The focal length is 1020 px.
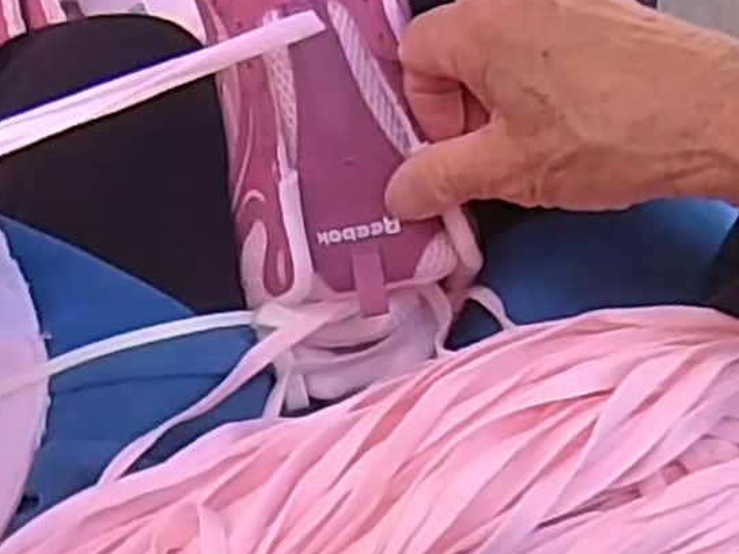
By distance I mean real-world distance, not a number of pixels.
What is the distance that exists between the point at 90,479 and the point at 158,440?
2.6 centimetres

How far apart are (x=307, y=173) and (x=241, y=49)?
56mm

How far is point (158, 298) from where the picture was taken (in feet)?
1.22

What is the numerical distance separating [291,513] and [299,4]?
0.17m

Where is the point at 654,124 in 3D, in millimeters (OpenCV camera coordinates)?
(75, -41, 275)

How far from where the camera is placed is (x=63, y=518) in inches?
13.21

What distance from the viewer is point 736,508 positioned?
0.30 m

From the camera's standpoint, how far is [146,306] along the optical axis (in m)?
0.37

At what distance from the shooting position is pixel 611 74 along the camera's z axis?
0.923ft

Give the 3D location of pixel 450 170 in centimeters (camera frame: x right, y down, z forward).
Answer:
(2.6, -3.4, 32.9)

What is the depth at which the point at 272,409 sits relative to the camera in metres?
0.38

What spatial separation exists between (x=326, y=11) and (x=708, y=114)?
141 mm

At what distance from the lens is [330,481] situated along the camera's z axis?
1.036 ft

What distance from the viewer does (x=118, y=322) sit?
369 millimetres

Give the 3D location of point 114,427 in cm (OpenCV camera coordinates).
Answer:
(-9.0, 5.3, 35.3)

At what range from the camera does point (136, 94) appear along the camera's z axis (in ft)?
0.95
